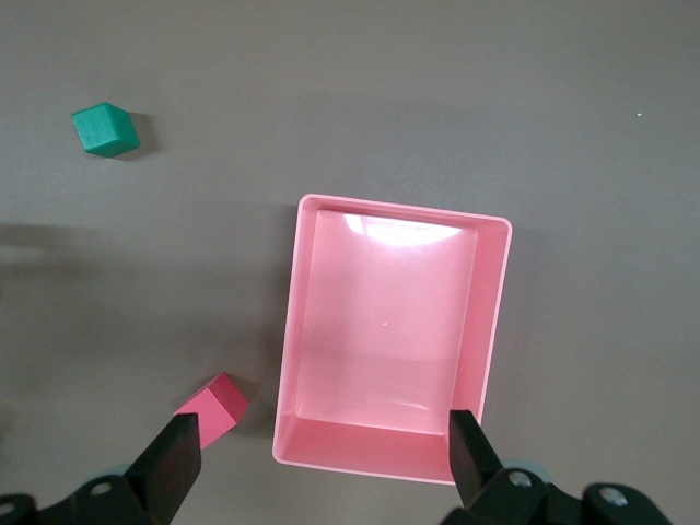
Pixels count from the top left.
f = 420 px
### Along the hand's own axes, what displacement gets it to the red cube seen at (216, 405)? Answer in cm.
left 15.9, then down 16.1, then forward 35.6

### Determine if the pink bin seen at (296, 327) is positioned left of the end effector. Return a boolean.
True

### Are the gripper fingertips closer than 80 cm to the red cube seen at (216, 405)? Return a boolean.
True

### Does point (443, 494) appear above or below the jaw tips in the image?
Below

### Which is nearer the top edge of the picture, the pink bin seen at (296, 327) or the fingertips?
The pink bin seen at (296, 327)

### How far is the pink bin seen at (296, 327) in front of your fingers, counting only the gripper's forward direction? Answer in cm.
36.9

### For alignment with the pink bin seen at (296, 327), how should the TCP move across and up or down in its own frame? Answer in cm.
left 5.6, then down 6.4

